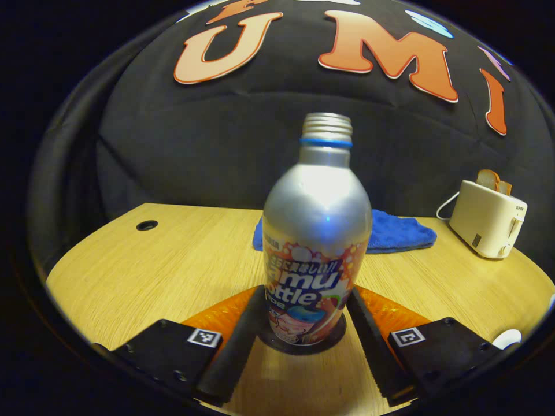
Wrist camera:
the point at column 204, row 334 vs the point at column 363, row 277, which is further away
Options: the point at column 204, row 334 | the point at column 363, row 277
the point at column 363, row 277
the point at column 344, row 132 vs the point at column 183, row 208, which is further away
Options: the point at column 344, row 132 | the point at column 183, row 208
the point at column 183, row 208
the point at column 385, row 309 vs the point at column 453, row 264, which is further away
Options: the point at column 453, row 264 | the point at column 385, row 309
the point at column 453, row 264
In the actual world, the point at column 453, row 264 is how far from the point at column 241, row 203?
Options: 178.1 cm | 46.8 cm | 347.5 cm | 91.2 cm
46.8 cm
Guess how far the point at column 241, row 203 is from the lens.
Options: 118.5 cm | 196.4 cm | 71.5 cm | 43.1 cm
43.1 cm
